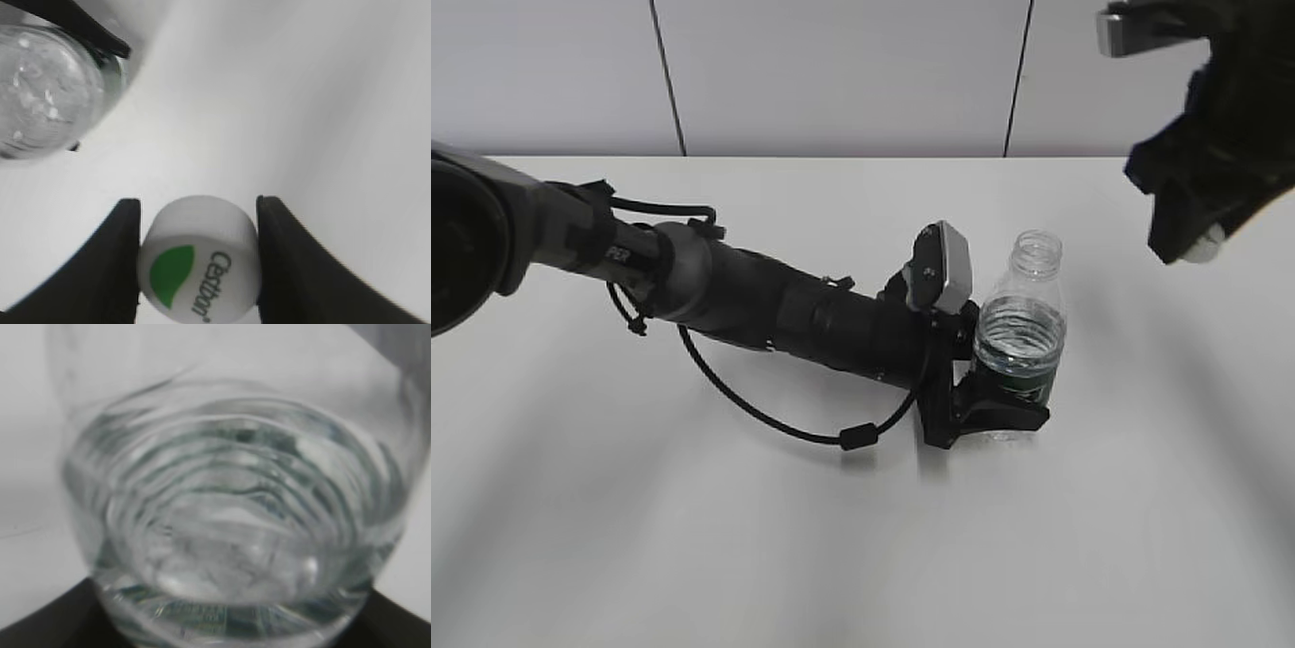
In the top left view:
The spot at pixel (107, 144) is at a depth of 0.289 meters.
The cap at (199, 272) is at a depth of 0.105 meters.
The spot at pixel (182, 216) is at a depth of 0.107 meters.
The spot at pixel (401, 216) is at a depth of 0.310 meters.
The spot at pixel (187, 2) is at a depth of 0.263 meters.
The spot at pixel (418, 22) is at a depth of 0.271 meters.
